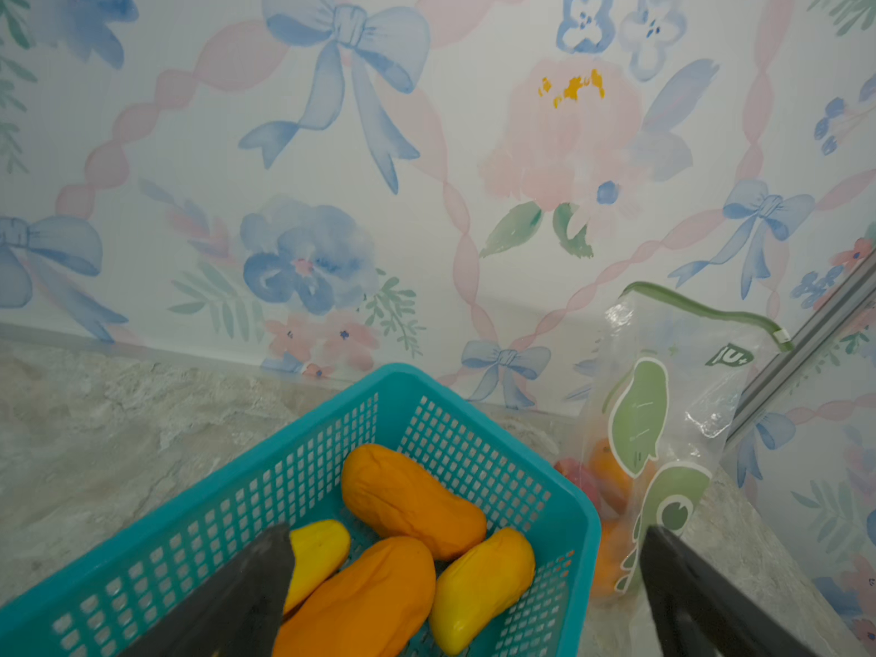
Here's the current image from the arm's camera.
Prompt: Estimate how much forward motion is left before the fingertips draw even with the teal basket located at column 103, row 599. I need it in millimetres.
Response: About 57mm

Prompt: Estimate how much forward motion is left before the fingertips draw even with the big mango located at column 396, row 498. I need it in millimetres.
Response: About 180mm

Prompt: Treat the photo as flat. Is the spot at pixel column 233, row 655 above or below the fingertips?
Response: Below

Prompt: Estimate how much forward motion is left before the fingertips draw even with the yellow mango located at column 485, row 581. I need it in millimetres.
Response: About 134mm

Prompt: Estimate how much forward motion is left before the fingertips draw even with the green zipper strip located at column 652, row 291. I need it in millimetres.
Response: About 256mm

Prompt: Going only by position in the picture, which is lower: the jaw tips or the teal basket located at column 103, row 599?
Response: The teal basket located at column 103, row 599

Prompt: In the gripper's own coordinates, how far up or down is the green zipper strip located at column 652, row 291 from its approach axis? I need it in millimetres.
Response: 37mm down

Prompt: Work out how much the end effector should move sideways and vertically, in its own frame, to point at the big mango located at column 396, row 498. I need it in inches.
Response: 2.6in left, 7.8in down

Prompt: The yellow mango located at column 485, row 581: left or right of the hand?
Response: Right

